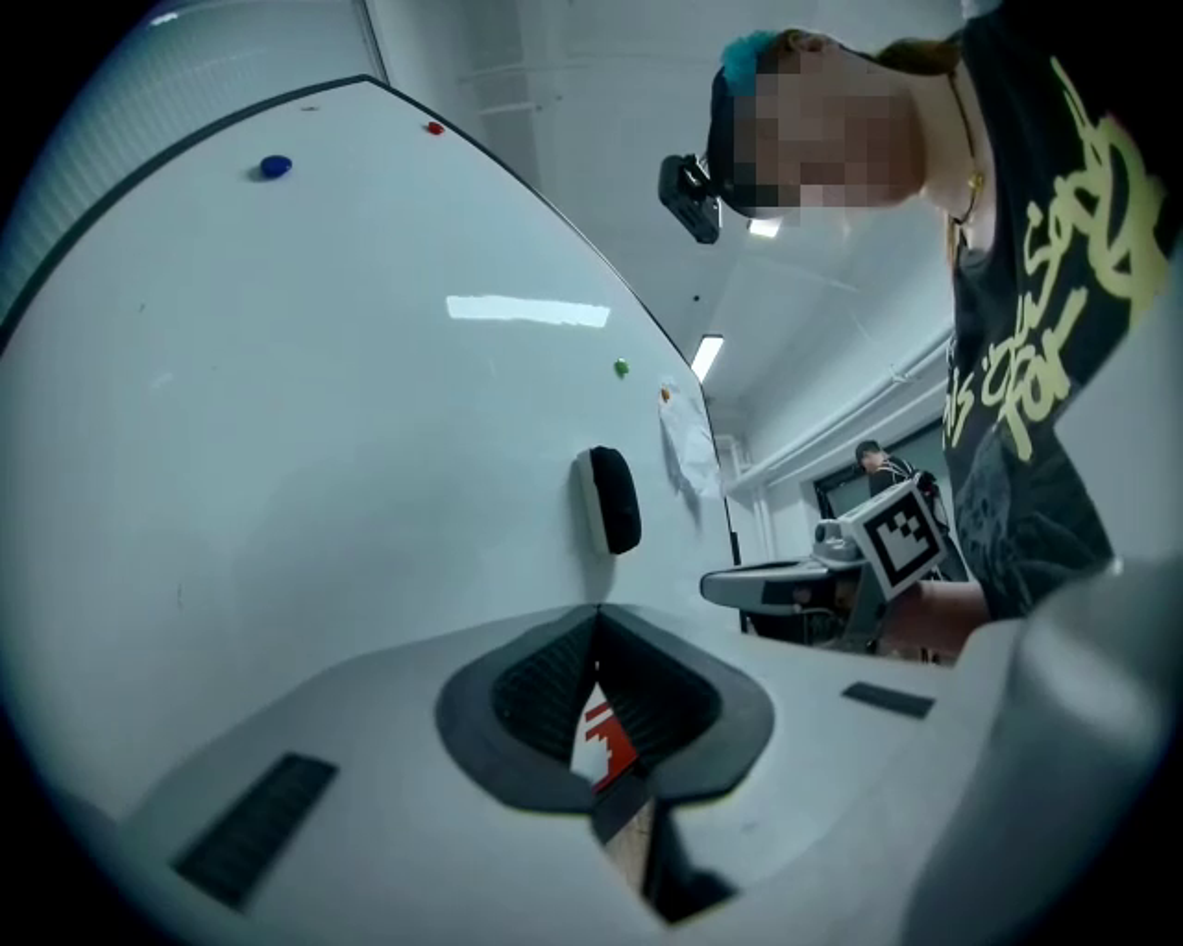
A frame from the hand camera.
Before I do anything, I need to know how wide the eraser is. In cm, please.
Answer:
5.5
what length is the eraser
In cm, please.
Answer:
11.5
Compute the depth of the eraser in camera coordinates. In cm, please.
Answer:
28.2
